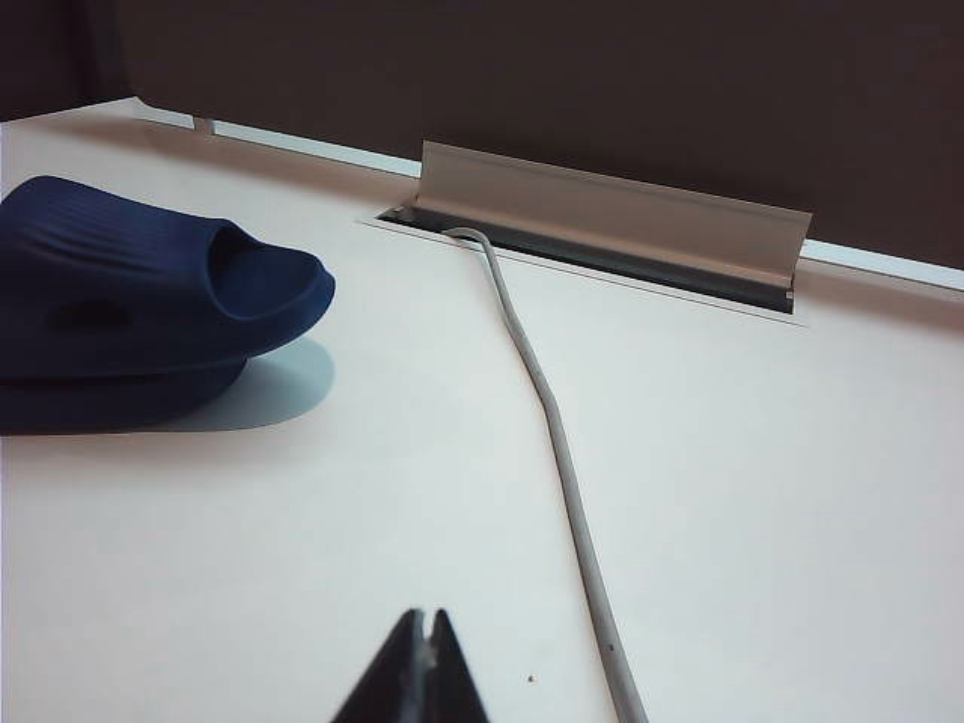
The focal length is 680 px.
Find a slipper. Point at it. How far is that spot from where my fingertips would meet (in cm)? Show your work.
Where the fingertips would meet: at (426, 625), depth: about 9.6 cm
Slipper: at (142, 294), depth: about 31.0 cm
Ahead = object depth - fingertip depth = 31.0 - 9.6 = 21.4 cm
Right of the fingertips: about -14.8 cm
Down from the fingertips: about -6.6 cm
Straight-line distance = sqrt(ahead^2 + right^2 + down^2) = sqrt(21.4^2 + (-14.8)^2 + (-6.6)^2) = 26.8 cm
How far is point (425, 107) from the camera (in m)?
0.703
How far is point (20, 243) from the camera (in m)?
0.297
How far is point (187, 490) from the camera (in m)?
0.318
